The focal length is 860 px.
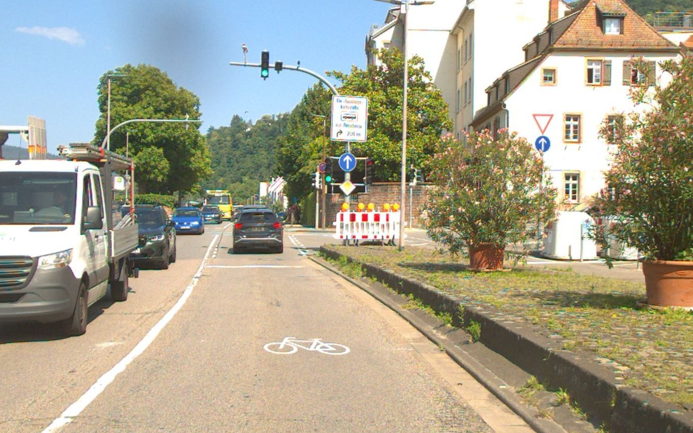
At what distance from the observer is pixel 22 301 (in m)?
10.3

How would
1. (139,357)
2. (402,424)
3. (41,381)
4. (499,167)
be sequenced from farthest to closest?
(499,167)
(139,357)
(41,381)
(402,424)

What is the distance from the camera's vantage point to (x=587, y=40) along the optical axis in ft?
161

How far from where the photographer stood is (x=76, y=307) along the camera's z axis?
422 inches

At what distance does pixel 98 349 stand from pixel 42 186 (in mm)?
4147

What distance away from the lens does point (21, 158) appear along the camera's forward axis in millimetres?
13393

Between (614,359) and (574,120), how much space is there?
4422 cm

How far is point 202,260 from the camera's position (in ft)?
85.1

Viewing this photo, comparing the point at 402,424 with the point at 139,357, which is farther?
the point at 139,357

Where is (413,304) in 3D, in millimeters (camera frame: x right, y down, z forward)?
(1049, 1309, 13534)

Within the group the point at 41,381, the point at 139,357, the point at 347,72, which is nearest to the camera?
the point at 41,381

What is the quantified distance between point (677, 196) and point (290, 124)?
66587 mm

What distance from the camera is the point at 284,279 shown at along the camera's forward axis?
19.1m

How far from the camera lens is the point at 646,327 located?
834 centimetres

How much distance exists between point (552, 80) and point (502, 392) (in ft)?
143

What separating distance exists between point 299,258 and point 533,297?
1679cm

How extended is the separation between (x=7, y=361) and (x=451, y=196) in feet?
31.1

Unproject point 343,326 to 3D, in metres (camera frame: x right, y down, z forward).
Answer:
(-0.03, 1.41, 11.57)

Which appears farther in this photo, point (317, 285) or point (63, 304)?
point (317, 285)

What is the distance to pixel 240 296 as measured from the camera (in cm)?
1558

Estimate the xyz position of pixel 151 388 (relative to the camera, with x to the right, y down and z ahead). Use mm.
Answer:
(-1719, 1449, 7555)

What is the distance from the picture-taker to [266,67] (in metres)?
29.2

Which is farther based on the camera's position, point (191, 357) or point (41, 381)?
point (191, 357)
